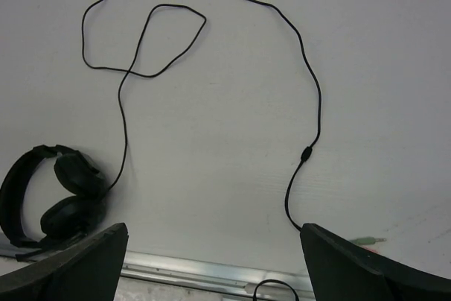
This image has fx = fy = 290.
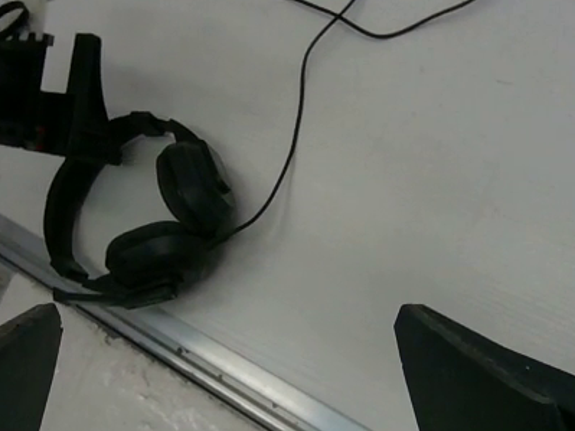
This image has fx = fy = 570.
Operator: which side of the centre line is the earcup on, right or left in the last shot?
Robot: Left
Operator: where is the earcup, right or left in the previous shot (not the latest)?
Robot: Left
